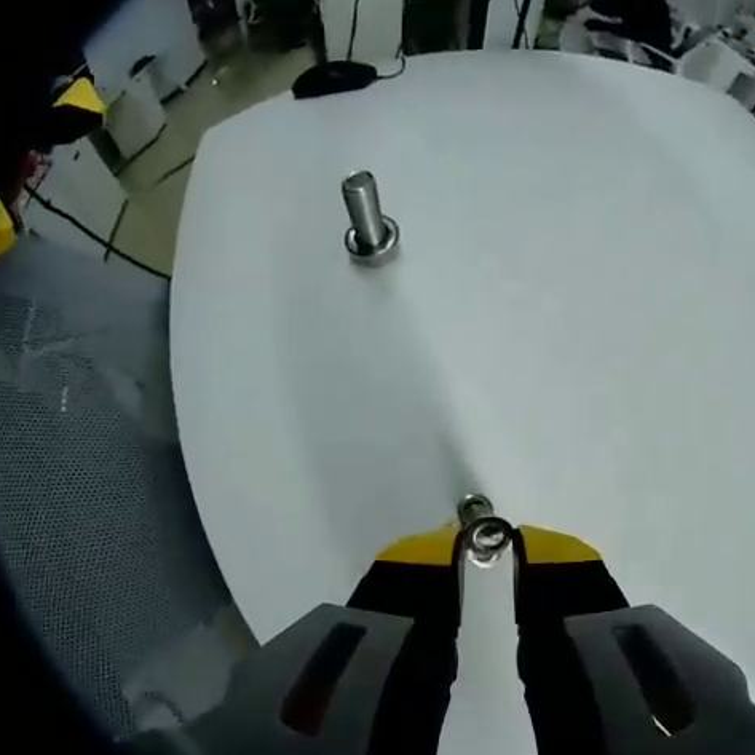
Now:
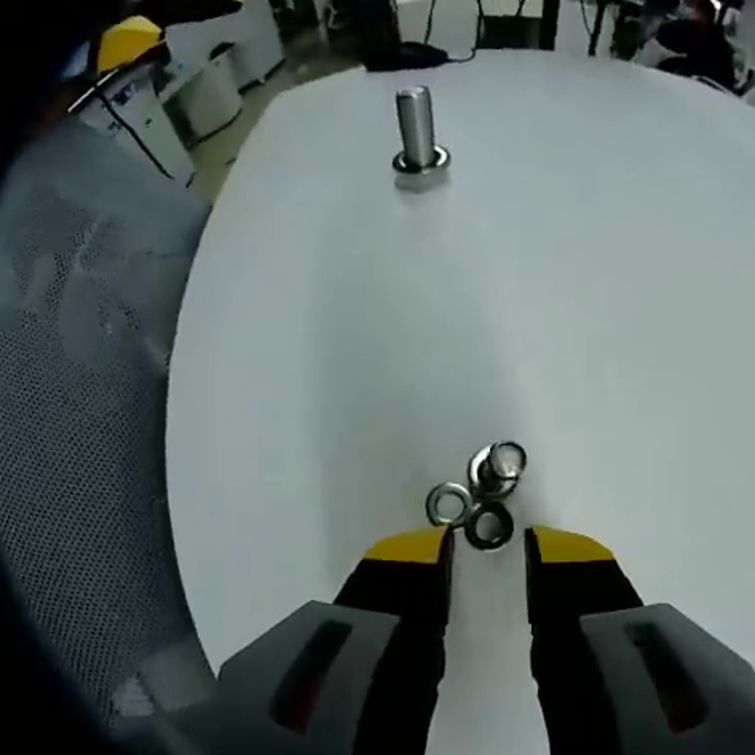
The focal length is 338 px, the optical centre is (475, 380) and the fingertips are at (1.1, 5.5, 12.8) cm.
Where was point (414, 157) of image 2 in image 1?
[366, 239]
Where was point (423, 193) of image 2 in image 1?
[378, 268]
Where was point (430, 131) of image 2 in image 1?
[377, 213]
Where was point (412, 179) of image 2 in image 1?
[366, 259]
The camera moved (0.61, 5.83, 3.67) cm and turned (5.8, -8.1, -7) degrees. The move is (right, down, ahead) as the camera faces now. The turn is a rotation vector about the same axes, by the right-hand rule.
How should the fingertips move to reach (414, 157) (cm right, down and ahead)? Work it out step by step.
Same point in image 1: (366, 239)
Lens distortion: too large to triangulate
Depth by eye: about 16.6 cm
Right of the camera: about -3.7 cm
Down from the camera: about -13.2 cm
Offset = (right, down, depth) - fingertips = (-3.7, -13.2, 16.6) - (1.1, 5.5, 12.8) = (-4.8, -18.7, 3.8) cm
Would closing now pinch that exact spot? no
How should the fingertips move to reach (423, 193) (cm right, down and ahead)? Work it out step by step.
Same point in image 1: (378, 268)
Lens distortion: too large to triangulate
Depth by eye: about 18.4 cm
Right of the camera: about -3.2 cm
Down from the camera: about -11.5 cm
Offset = (right, down, depth) - fingertips = (-3.2, -11.5, 18.4) - (1.1, 5.5, 12.8) = (-4.3, -17.0, 5.6) cm
Would closing now pinch that exact spot? no
